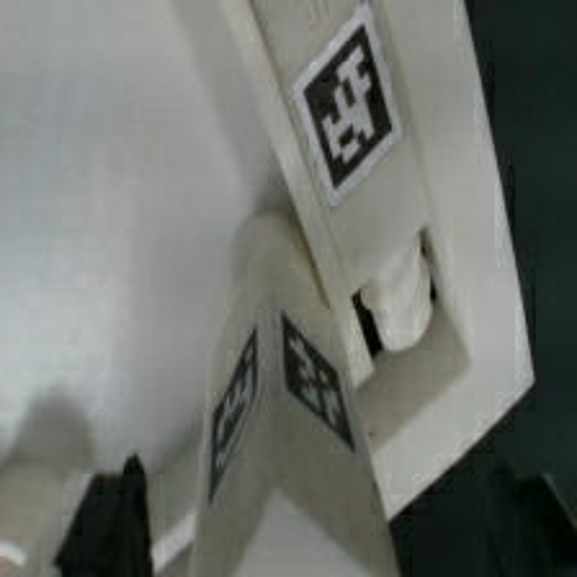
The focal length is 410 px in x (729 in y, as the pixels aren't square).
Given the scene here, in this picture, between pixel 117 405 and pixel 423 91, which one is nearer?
pixel 423 91

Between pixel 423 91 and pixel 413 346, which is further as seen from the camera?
pixel 413 346

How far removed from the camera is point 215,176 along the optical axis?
0.476 feet

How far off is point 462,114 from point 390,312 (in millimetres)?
44

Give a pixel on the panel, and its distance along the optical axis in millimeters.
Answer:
[104, 207], 143 millimeters

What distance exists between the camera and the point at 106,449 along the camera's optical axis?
166 millimetres

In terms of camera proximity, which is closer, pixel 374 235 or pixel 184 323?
pixel 374 235

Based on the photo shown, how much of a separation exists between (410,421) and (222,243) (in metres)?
0.08

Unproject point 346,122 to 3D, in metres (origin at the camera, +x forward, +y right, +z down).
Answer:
(0.120, 0.016, -0.027)

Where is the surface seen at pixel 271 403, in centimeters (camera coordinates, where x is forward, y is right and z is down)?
(8.3, -0.4, 1.4)

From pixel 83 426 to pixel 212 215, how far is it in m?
0.07

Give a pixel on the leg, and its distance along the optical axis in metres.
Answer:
[284, 387], 0.088 metres

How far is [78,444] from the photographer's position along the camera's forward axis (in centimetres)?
16.4

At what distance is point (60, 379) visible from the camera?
0.513ft

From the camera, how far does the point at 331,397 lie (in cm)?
10.2

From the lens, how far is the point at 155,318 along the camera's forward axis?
0.15m

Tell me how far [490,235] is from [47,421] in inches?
6.58

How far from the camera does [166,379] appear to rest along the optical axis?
0.530ft

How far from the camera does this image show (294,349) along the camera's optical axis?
0.333 ft
